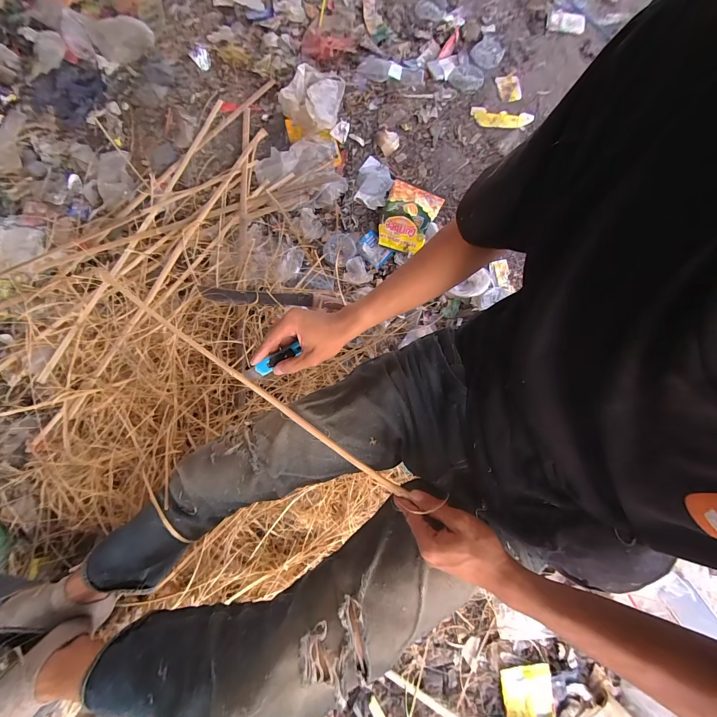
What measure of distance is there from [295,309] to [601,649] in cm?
49.5

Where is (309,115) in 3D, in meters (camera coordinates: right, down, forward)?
(-0.130, -0.650, 0.835)

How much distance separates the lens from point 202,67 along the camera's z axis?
3.065 feet

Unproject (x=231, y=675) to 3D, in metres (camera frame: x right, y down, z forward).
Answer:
(-0.144, 0.359, 0.352)

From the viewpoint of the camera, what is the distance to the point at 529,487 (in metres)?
0.383

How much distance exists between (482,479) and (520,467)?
5.2 centimetres

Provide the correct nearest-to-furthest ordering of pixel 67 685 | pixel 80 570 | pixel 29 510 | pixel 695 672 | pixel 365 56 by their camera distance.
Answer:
pixel 695 672 < pixel 67 685 < pixel 80 570 < pixel 29 510 < pixel 365 56

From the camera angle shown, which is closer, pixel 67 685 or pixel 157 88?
pixel 67 685

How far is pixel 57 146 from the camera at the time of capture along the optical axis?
3.123 ft

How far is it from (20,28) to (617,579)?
2.040 metres

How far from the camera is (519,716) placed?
0.635 metres

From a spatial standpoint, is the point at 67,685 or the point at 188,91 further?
the point at 188,91

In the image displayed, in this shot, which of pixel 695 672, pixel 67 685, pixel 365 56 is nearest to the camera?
pixel 695 672

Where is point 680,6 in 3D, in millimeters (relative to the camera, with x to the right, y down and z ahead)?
(177, -193, 172)

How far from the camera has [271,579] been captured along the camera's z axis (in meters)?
0.680

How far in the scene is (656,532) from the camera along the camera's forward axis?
0.302 meters

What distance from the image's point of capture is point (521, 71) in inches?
34.54

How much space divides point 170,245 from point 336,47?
2.475ft

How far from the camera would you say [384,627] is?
37.3 centimetres

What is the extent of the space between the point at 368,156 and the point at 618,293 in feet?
2.775

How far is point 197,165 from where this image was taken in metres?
0.896

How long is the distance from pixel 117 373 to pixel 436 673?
1.004 metres
